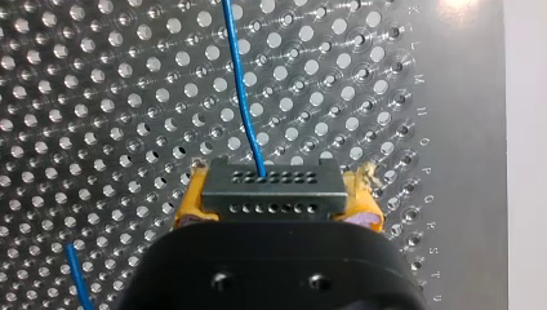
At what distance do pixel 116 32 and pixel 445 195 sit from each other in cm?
24.1

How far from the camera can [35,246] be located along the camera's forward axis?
1.021 feet

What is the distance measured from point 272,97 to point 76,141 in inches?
5.68

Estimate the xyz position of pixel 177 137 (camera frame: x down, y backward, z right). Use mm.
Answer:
(-15, -267, -66)

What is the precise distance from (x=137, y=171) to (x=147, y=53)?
0.08 metres

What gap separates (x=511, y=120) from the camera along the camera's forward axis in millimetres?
244

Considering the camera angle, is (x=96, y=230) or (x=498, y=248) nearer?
(x=498, y=248)

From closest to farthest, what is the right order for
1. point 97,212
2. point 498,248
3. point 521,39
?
point 521,39 → point 498,248 → point 97,212

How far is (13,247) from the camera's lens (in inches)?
12.27

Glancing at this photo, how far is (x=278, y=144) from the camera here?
0.26 m

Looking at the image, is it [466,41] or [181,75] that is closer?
[466,41]

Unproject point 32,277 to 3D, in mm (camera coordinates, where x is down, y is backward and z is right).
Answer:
(97, -319, -197)

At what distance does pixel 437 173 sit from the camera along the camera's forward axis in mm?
256

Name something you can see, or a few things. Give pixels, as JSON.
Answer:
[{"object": "blue cable", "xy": [239, 83]}, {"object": "connector", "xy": [271, 185]}]

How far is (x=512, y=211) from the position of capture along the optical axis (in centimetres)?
26.4

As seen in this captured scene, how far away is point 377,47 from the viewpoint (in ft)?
0.77

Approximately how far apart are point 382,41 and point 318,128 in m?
0.07

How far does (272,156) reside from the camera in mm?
265
